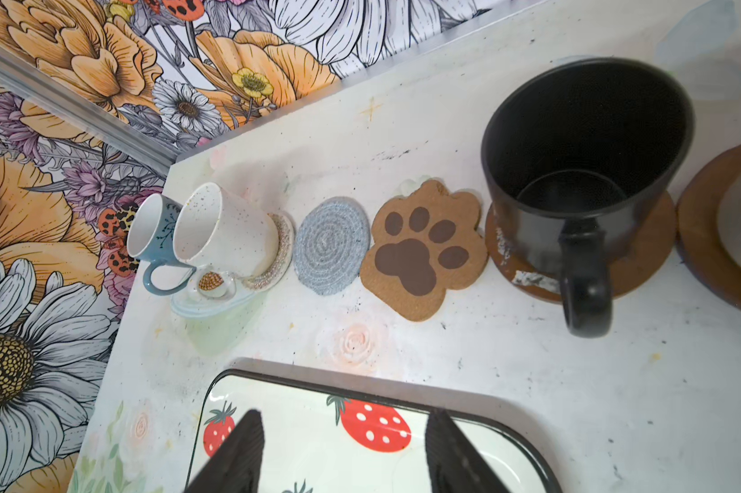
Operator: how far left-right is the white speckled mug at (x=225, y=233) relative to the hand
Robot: 12.0 centimeters left
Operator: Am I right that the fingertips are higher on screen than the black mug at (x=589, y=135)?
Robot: No
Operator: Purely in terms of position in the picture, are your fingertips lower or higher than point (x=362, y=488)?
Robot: Higher
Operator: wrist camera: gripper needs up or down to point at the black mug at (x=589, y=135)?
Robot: Up
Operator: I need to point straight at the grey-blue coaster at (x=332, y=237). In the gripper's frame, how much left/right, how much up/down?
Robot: 0.9 centimeters left and 5.2 centimeters down
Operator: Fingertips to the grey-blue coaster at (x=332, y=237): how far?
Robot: About 25.9 centimeters
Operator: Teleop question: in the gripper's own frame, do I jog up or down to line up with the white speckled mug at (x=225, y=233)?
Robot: Down
